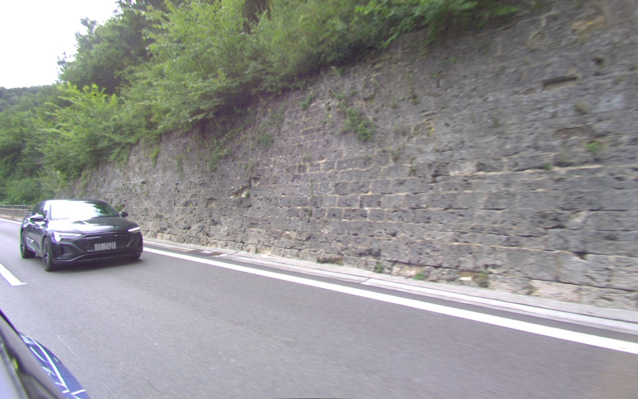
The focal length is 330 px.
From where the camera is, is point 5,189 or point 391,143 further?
point 5,189

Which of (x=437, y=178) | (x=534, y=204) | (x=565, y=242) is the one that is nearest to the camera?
(x=565, y=242)

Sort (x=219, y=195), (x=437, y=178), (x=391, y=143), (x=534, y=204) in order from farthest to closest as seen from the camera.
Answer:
(x=219, y=195)
(x=391, y=143)
(x=437, y=178)
(x=534, y=204)

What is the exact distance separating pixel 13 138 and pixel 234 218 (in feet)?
264

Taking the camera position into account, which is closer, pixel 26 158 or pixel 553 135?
pixel 553 135

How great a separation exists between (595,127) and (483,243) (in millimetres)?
2216

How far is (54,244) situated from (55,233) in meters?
0.27

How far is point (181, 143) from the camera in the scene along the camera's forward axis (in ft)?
44.2

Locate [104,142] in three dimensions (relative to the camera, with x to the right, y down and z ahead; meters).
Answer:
(-11.50, -2.99, 18.23)

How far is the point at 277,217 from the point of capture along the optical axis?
861 centimetres

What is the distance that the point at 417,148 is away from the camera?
652 cm

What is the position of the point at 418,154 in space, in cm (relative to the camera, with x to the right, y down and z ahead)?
(204, -83, 645)

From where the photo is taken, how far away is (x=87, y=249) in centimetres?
903

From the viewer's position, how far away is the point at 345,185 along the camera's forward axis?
293 inches

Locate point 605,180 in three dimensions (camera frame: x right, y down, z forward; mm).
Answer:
(3973, -238, 4522)

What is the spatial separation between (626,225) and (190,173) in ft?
38.7

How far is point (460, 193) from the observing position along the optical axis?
5792 millimetres

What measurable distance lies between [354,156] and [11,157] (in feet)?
288

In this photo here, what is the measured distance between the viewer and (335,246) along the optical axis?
7198 mm

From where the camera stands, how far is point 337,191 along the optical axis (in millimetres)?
7518

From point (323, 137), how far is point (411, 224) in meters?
3.22

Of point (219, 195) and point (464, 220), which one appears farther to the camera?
point (219, 195)

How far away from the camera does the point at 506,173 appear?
5.31m
